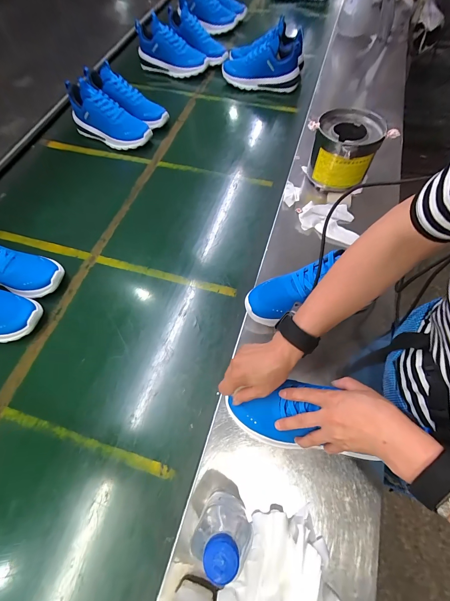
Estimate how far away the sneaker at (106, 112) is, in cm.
75.3
